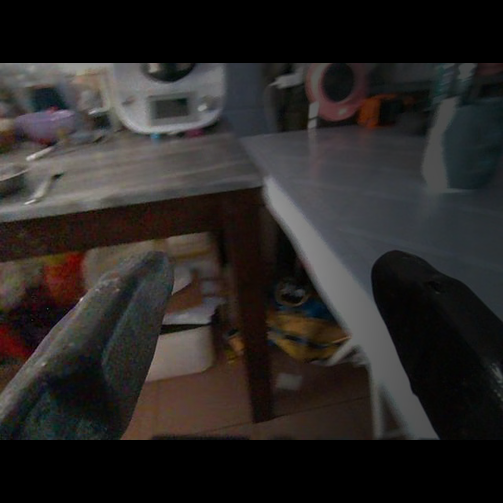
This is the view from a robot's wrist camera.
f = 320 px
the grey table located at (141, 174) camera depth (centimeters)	54.1
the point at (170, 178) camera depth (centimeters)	50.8
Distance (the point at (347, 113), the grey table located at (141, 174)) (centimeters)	51.0
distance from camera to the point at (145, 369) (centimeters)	7.9
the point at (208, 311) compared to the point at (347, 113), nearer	point at (347, 113)
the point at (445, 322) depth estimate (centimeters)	6.5
